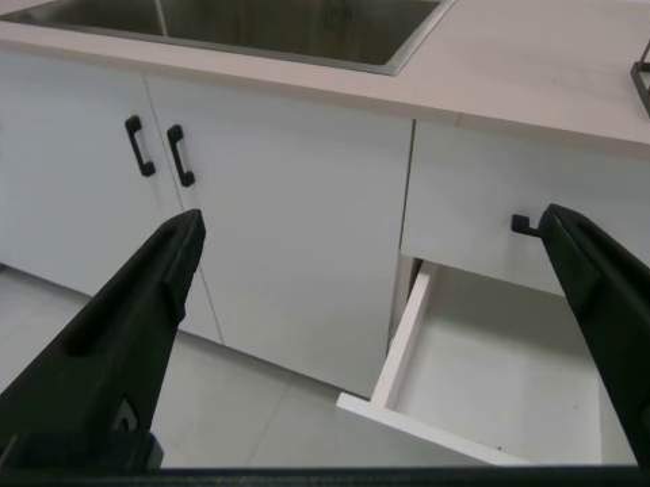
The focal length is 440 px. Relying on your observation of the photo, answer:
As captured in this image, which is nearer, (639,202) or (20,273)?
(639,202)

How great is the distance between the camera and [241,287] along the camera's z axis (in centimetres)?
84.2

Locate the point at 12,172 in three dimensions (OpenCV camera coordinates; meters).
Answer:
(-0.622, -0.142, 0.909)

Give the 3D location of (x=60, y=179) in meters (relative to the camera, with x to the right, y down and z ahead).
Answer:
(-0.500, -0.122, 0.859)

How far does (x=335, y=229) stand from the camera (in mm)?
661

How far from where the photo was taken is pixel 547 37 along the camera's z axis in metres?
0.674

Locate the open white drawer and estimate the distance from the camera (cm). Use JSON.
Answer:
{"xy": [481, 392], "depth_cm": 66.6}

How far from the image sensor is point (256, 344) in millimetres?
946

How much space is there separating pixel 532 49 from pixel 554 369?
1.623 ft

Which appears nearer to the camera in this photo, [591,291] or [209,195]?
[591,291]

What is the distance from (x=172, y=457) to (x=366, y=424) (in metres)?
0.637

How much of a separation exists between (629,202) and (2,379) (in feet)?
4.311

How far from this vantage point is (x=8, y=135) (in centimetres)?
84.0

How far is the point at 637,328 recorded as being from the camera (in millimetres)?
87

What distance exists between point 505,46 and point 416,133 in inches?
9.94

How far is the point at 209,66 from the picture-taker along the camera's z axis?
22.41 inches

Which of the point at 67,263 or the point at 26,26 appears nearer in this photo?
the point at 26,26

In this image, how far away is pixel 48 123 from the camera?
30.41 inches
